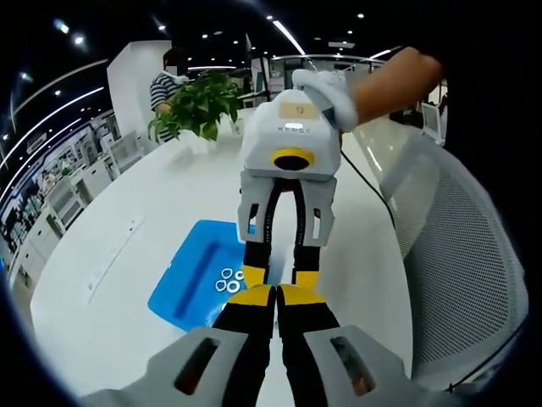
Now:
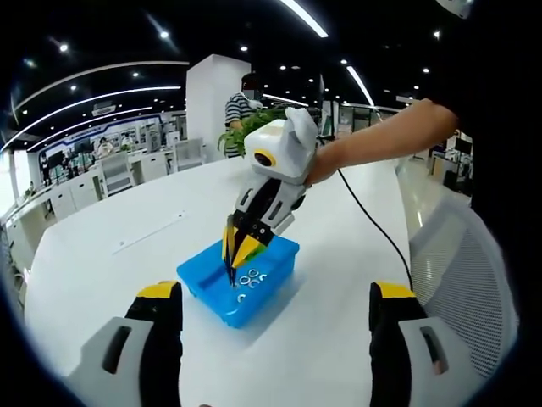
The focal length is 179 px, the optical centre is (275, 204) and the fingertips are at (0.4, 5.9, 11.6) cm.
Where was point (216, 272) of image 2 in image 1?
[189, 287]
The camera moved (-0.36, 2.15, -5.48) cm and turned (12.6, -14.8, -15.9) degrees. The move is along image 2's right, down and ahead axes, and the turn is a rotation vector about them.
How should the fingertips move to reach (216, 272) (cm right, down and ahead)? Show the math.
In image 1: (189, 287)
Lens distortion: large, but it mostly cancels out here
With the camera's turn undone = (189, 287) rotated by (-12.6, 14.8, 15.9) degrees = (210, 306)
Shift in y = 306 - 272 = 34 px
Pixels from centre = 306 - 204 = 102 px
Depth = (focal length * move down - pixels from centre * move ahead) / shift = (179 * 2.15 - 102 * (-5.48)) / 34 = (384.85 - (-558.96)) / 34 = 943.81 / 34 = 27.8 cm
Right of the camera ≈ -10.0 cm
Down from the camera ≈ 11.6 cm
Offset = (right, down, depth) - fingertips = (-10.0, 11.6, 27.8) - (0.4, 5.9, 11.6) = (-10.4, 5.7, 16.2) cm
Would closing now pinch that exact spot? no
